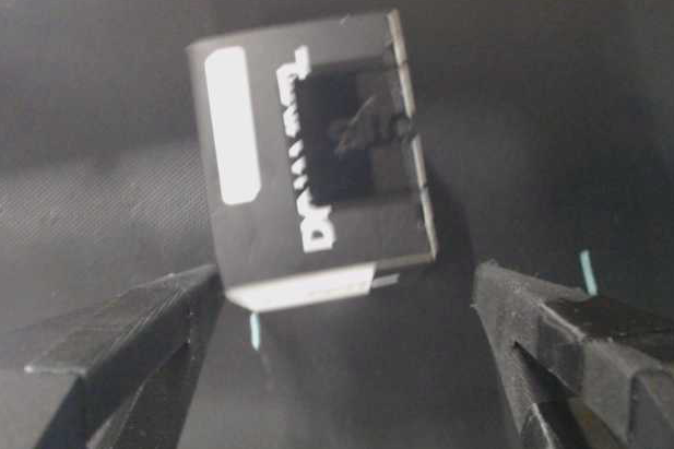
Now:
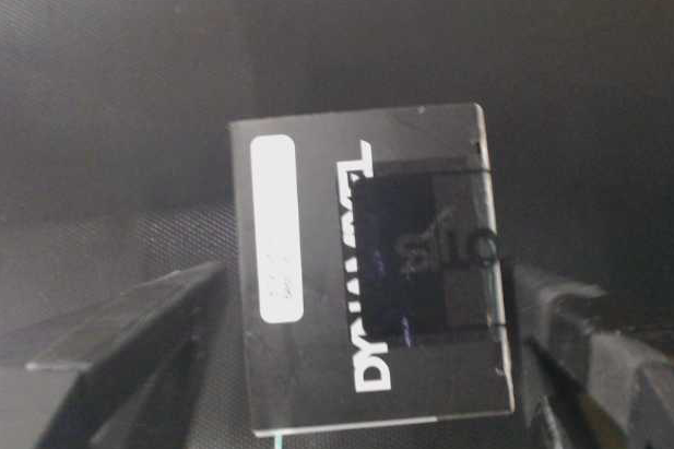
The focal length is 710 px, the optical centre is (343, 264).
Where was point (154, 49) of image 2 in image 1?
[132, 14]
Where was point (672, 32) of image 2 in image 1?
out of view
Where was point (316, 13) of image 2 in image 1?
out of view
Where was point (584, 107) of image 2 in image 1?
[508, 38]
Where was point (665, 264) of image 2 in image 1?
[586, 168]
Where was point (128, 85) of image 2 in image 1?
[111, 46]
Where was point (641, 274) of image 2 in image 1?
[566, 178]
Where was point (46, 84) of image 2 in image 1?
[40, 50]
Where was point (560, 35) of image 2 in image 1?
out of view
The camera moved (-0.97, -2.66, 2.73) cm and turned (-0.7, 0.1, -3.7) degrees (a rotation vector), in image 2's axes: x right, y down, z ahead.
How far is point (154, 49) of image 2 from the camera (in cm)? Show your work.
In image 1: (132, 14)
Lens distortion: small
With the camera's turn undone = (132, 14) rotated by (0.7, -0.1, 3.7) degrees = (147, -9)
Parallax in y = -9 − 49 = -58 px
Pixels from centre = -9 − 264 = -273 px
Depth = (focal length × move down − pixels from centre × move ahead) ÷ parallax = (710 × (-2.66) − (-273) × 2.73) ÷ (-58) = (-1888.6 − (-745.29)) ÷ (-58) = -1143.31 ÷ (-58) = 19.7 cm
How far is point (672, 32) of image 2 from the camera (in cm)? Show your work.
In image 1: out of view, so can't triangulate
Depth by eye ≈ 19.1 cm
